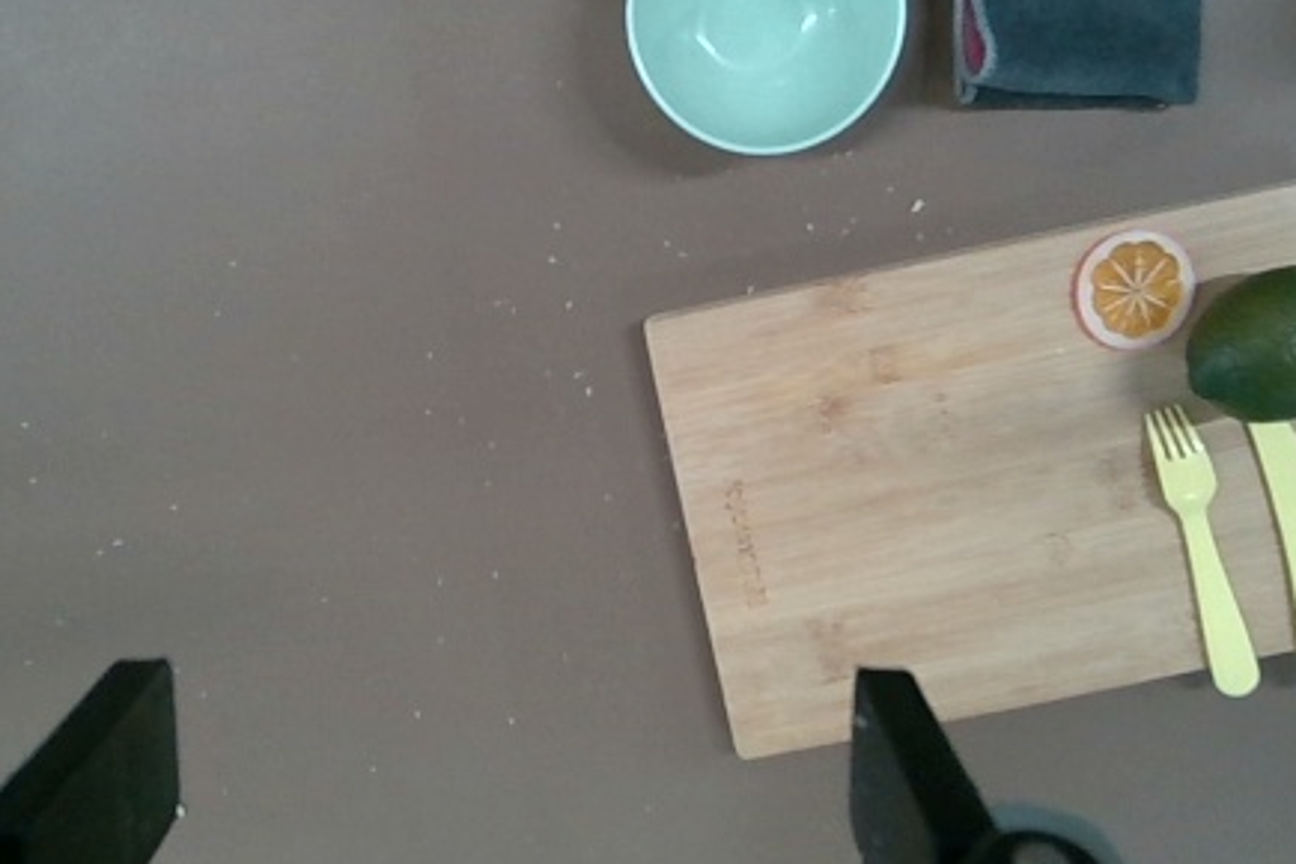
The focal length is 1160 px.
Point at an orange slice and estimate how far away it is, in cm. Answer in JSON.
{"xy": [1133, 278], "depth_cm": 54.4}
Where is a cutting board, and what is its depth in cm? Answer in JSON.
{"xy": [913, 472], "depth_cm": 56.5}
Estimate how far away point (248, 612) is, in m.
0.597
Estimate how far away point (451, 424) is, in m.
0.579
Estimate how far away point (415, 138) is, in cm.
55.7
